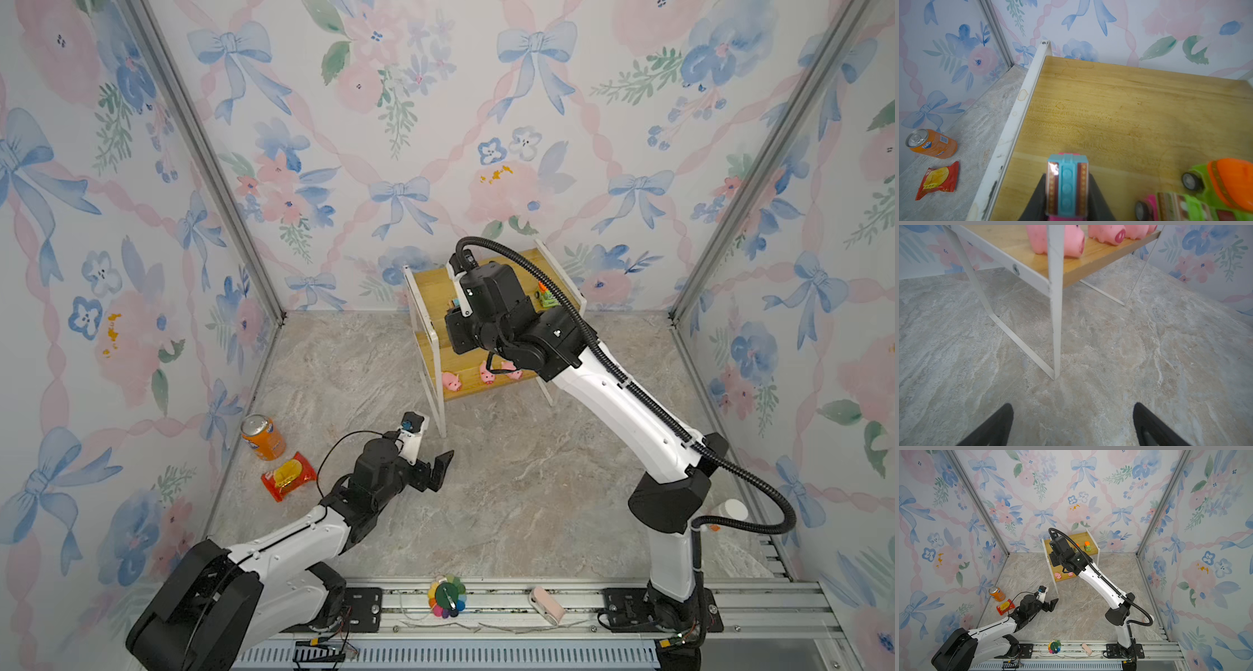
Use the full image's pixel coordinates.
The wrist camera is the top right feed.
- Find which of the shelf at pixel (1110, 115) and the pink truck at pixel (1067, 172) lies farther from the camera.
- The shelf.
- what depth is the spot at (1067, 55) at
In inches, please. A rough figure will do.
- Looks like 20 inches.
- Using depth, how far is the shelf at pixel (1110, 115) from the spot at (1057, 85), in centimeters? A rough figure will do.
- 7 centimeters
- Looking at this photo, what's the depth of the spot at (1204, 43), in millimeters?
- About 297 millimeters from the camera.
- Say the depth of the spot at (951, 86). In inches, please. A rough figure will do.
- The camera is 19 inches from the spot at (951, 86).
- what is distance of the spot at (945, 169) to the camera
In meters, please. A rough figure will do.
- I'd say 0.39 meters.
